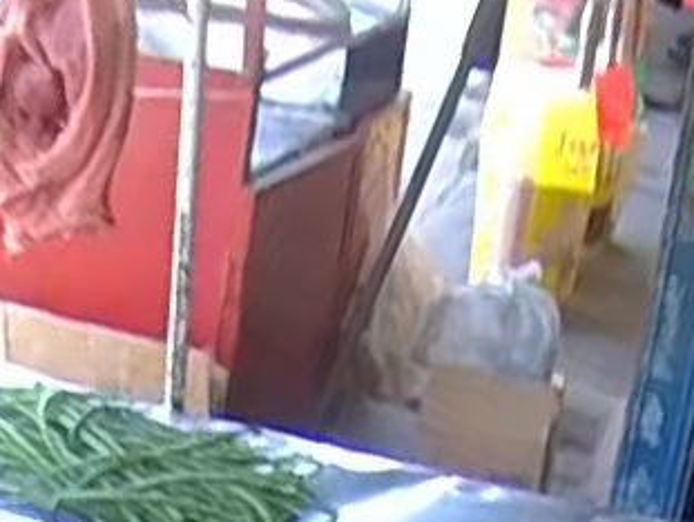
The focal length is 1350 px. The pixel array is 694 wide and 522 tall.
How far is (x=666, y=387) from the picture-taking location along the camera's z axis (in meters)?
2.057

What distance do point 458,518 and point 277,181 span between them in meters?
1.165

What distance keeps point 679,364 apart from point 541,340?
0.466 meters

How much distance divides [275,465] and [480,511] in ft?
0.666

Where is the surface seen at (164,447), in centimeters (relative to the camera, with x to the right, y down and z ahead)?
(-17.4, 17.8, 127.9)

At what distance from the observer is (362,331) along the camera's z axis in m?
2.625

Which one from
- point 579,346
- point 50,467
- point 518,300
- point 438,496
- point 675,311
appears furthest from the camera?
point 579,346

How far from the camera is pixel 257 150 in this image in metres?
2.336

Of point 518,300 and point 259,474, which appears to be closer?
point 259,474

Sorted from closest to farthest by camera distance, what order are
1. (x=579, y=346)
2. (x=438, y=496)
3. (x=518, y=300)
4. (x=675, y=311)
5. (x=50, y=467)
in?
1. (x=50, y=467)
2. (x=438, y=496)
3. (x=675, y=311)
4. (x=518, y=300)
5. (x=579, y=346)

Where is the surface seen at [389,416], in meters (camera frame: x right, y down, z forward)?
(0.086, 0.321, 2.822)

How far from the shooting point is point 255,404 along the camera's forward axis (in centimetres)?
274.0

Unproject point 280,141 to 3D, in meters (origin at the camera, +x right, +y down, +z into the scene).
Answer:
(-0.116, -0.206, 2.324)

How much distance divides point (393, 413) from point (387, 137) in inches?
26.26

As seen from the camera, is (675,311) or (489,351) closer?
(675,311)

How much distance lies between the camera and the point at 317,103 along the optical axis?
2318 mm

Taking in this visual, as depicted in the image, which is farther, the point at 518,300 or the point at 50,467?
the point at 518,300

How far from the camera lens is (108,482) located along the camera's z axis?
1207 millimetres

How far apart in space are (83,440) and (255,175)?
45.89 inches

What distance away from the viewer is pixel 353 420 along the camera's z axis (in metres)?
2.821

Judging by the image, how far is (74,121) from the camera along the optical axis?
1.008 meters

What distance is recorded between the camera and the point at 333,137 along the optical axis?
233.3 centimetres

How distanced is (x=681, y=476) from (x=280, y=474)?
41.22 inches
